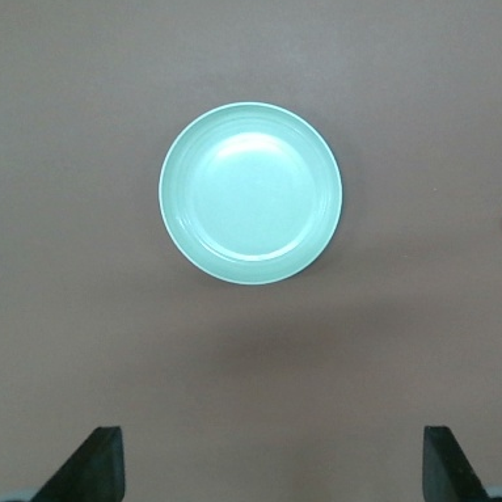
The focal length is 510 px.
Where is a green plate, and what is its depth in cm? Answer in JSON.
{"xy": [252, 190], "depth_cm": 56.8}
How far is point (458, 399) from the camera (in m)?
0.627
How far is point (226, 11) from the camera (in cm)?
53.9
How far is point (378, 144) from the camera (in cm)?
56.8
